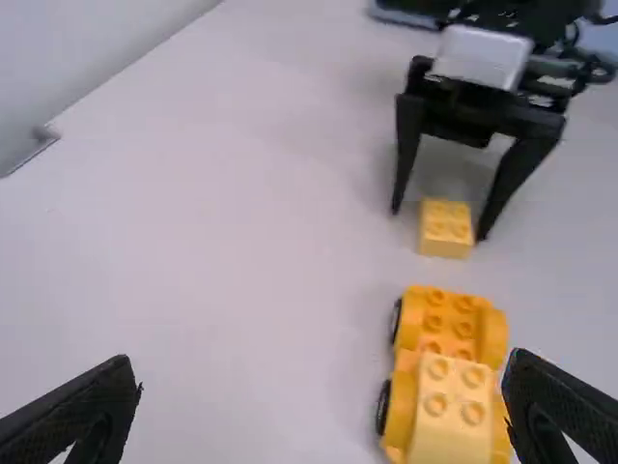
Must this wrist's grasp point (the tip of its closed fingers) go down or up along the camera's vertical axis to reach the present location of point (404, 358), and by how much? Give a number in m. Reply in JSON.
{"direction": "down", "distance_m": 0.031}

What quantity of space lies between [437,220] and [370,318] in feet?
0.268

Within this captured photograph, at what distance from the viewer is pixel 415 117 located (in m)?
0.247

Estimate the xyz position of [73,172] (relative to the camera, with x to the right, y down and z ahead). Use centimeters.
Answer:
(-20.9, -5.4, 32.1)

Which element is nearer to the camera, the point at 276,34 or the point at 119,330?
the point at 119,330

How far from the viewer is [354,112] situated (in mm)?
364

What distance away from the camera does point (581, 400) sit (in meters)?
0.067

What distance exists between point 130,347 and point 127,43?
14.79 inches

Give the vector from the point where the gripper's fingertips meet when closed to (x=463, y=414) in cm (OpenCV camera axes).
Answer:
(6.4, 4.4, 7.1)

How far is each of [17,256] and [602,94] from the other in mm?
537

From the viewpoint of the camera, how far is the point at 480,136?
0.914 feet

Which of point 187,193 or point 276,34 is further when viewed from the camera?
point 276,34

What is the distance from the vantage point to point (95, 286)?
0.253m

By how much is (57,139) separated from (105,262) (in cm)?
16.5

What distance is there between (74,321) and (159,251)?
0.068 m

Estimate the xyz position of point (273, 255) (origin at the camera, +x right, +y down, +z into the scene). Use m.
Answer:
(-0.031, 0.014, 0.266)

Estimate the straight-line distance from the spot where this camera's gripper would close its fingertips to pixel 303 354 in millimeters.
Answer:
134

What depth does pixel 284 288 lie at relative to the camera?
250 millimetres

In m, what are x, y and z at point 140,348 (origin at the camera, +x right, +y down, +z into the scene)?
(-0.107, 0.068, 0.227)

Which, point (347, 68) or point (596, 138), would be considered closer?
point (596, 138)

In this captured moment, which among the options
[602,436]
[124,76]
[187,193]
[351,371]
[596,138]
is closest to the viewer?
[602,436]

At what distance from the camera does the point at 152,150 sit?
337 mm

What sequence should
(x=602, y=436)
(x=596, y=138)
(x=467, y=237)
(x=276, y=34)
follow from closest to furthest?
(x=602, y=436) → (x=467, y=237) → (x=596, y=138) → (x=276, y=34)

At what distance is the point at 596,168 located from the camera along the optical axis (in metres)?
0.314

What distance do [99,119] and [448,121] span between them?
1.061 feet

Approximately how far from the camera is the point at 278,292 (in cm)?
24.9

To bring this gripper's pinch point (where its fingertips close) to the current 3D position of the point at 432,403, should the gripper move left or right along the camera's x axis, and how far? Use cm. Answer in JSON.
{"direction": "right", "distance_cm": 5.1}
